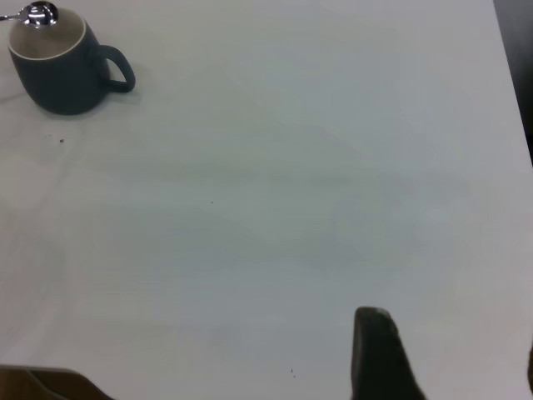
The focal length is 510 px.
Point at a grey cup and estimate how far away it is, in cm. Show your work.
Pixel: (58, 71)
Endpoints: (21, 81), (99, 44)
Span in the image = √((99 - 21)² + (81 - 44)²) = 86 px
Actual span ≈ 9.4 cm
Depth = focal length × actual span / span in the image = 510 × 9.4 / 86 = 55.7 cm
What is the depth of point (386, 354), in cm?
10.0
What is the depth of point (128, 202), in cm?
53.5
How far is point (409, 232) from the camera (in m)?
0.516
